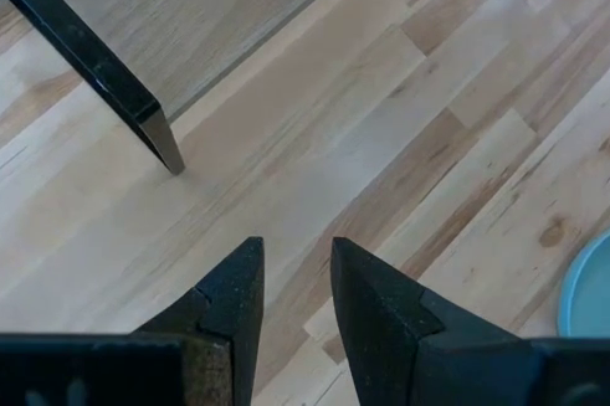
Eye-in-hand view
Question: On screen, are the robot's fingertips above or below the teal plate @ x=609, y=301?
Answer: The robot's fingertips appear above the teal plate @ x=609, y=301 in the camera image.

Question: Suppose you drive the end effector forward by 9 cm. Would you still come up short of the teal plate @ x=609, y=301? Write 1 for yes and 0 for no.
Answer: 1

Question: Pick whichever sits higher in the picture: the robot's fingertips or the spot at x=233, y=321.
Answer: In the picture, the robot's fingertips appear higher than the spot at x=233, y=321.

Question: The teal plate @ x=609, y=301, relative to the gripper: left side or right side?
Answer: Easy: right.

